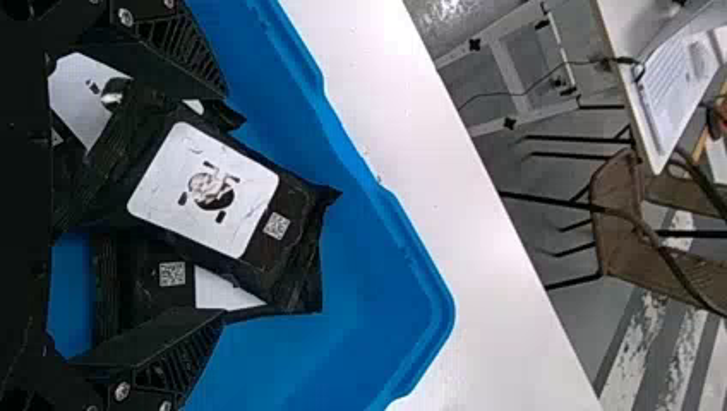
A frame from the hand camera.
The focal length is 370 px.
distance camera to pixel (x=604, y=189): 1.4 metres
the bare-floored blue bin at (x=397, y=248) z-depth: not in view
excess range of pixel (x=667, y=290) relative to the labelled packet at (x=206, y=190): 1.1 metres
range to pixel (x=146, y=129): 0.2 metres
